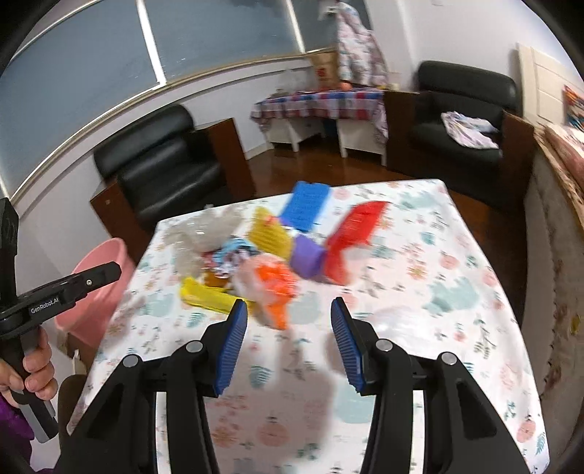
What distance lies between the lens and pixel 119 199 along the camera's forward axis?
2.779 ft

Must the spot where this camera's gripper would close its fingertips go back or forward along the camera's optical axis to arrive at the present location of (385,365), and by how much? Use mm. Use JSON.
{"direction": "back", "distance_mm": 63}

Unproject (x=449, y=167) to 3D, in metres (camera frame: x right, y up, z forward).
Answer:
(0.882, 0.447, 0.960)

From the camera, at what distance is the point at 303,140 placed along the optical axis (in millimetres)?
2048

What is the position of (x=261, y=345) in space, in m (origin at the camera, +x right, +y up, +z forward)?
(-0.027, -0.092, 0.196)

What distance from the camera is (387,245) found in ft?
0.816

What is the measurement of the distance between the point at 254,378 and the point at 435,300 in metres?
0.184

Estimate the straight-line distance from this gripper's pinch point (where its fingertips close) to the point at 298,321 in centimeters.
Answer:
8.6

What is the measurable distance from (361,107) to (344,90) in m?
0.221

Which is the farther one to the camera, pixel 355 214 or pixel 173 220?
pixel 173 220

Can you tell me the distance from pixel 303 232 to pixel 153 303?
23.3 cm

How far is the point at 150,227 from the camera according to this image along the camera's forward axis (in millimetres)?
1018

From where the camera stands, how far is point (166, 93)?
1.241 metres

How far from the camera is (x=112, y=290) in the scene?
0.865 feet

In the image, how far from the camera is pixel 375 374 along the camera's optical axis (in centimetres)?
6.5

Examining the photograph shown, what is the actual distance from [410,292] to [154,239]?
0.416 metres

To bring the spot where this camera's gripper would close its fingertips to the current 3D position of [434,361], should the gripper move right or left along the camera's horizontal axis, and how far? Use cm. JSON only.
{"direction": "right", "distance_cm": 5.5}

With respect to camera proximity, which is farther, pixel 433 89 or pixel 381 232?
pixel 433 89

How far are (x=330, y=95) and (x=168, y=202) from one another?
1.248m

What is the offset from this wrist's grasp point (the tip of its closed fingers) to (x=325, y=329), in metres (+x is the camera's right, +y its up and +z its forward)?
(0.031, -0.038, 0.066)

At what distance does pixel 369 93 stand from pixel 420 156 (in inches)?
19.60

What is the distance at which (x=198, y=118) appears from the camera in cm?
156.0

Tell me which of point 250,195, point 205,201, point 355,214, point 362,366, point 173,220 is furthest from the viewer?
point 250,195

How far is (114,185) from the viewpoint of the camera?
80.4cm

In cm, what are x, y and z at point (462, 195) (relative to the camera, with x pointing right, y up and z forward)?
(99.0, 30.3, 99.6)

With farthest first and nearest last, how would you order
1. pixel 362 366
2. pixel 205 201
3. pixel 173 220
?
1. pixel 205 201
2. pixel 173 220
3. pixel 362 366

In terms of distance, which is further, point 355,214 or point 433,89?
point 433,89
